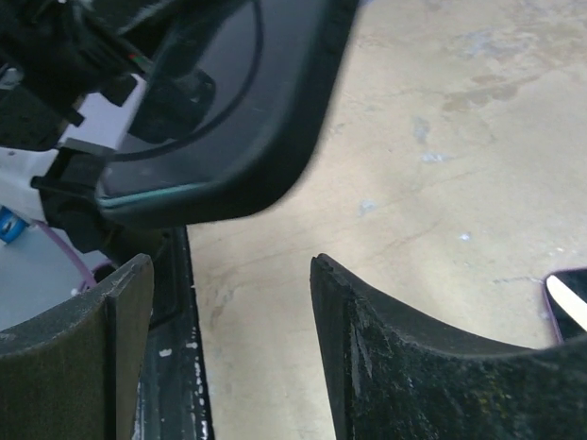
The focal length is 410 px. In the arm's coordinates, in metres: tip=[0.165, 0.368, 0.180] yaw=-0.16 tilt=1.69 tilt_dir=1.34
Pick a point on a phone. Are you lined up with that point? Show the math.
Phone: pixel (585, 291)
Going straight down, the gripper lands at: (231, 261)
Offset right in the image ≈ 0.129 m
Offset up in the image ≈ 0.039 m (as if seen from straight overhead; perspective puts the point's pixel below the landing spot)
Image right, in the arm's axes = (cos(yaw), sin(yaw)) = (cos(-0.16), sin(-0.16)) = (0.987, -0.159)
Image up, in the arm's axes = (-sin(yaw), cos(yaw)) = (0.159, 0.987)
Move = offset right * image right + offset up * image up = 0.129 * (0.987, -0.159) + 0.039 * (0.159, 0.987) = (0.134, 0.018) m
Goal = tip + move = (0.165, 0.368) + (0.134, 0.018) = (0.299, 0.386) m
Distance to move = sqrt(0.134^2 + 0.018^2) = 0.135 m
Lined up (within 0.02 m)? 0.135 >= 0.02, so no
